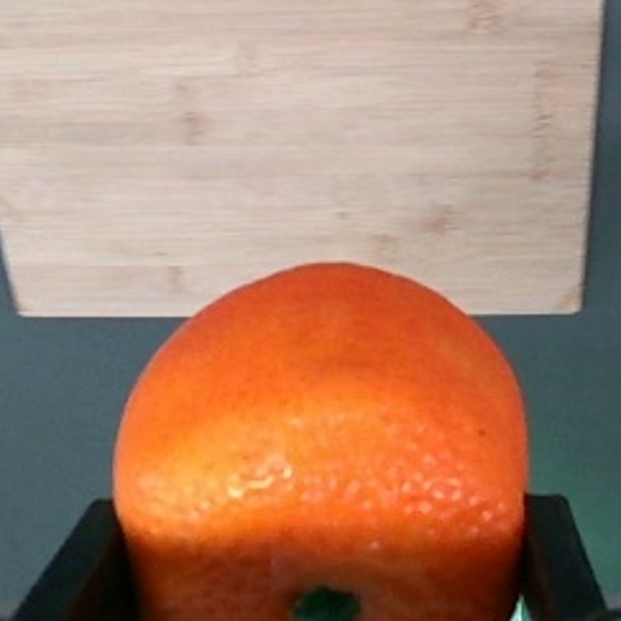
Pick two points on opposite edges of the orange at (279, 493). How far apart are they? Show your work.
Physical span ≈ 6.0 cm
Edges: (113, 493), (525, 493)
Apparent span = 525 - 113 = 412 px
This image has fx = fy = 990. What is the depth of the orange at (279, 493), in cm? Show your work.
Depth = focal length × physical span / apparent span = 990 × 6.0 / 412 = 14.4 cm
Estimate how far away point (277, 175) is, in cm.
54.0
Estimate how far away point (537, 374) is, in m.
0.60
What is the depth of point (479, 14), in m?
0.50
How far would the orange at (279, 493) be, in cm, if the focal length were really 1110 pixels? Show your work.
Depth = focal length × physical span / apparent span = 1110 × 6.0 / 412 = 16.2 cm
